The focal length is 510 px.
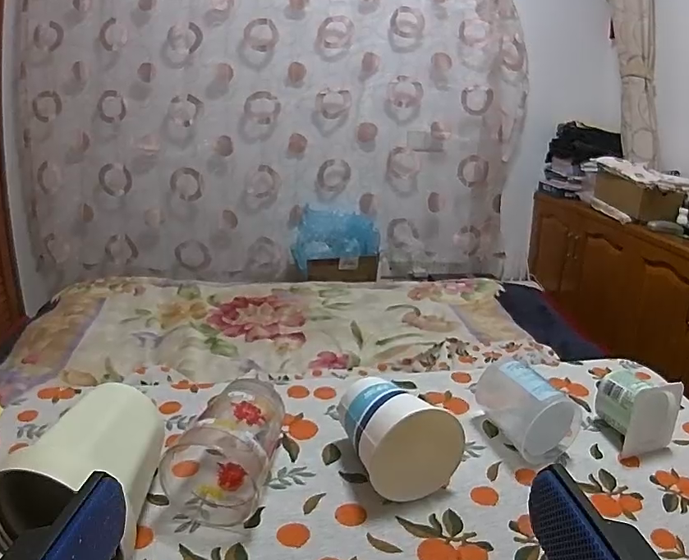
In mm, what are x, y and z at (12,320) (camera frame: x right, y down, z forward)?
(-908, 91, 1169)

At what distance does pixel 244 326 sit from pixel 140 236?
111.5cm

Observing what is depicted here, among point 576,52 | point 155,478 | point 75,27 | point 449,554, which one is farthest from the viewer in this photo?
point 576,52

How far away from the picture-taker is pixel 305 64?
6.690 ft

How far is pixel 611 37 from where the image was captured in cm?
215.2

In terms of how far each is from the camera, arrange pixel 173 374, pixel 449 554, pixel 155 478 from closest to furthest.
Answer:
pixel 449 554, pixel 155 478, pixel 173 374

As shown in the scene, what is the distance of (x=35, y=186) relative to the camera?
6.424 ft

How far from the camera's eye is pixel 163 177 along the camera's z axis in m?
2.070

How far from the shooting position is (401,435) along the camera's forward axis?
0.306 meters

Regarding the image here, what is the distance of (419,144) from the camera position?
86.48 inches

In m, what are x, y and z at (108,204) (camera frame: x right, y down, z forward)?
(-1.036, -0.355, 2.054)

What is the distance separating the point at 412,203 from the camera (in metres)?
2.260

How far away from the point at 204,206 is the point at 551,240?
159.0cm

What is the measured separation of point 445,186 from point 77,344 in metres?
1.714

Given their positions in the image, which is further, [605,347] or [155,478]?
[605,347]

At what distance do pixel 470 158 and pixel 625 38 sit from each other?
3.183ft

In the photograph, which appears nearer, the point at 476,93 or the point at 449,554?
the point at 449,554

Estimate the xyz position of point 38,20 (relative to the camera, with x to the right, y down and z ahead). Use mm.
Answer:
(-1336, -1200, 1736)

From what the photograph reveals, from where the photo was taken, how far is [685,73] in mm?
1688

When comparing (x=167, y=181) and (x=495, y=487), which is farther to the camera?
(x=167, y=181)

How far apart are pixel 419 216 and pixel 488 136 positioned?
49.7 centimetres

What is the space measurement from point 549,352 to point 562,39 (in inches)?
70.42

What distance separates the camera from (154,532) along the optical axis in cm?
27.7
